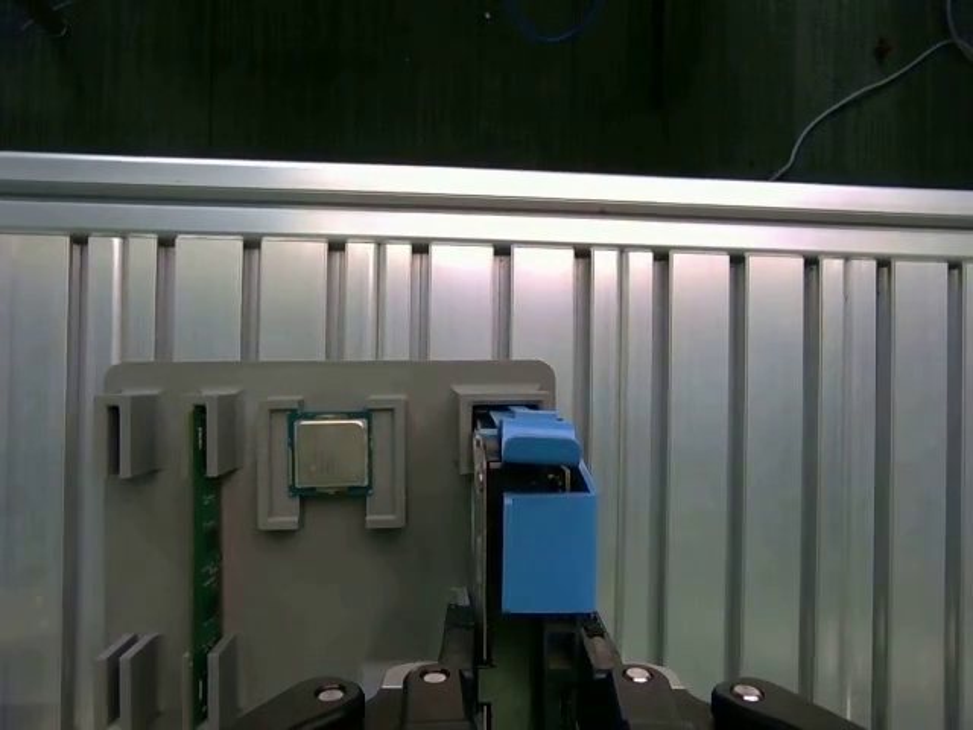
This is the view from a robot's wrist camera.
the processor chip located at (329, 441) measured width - 3.5 cm
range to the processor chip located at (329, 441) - 26.6 cm
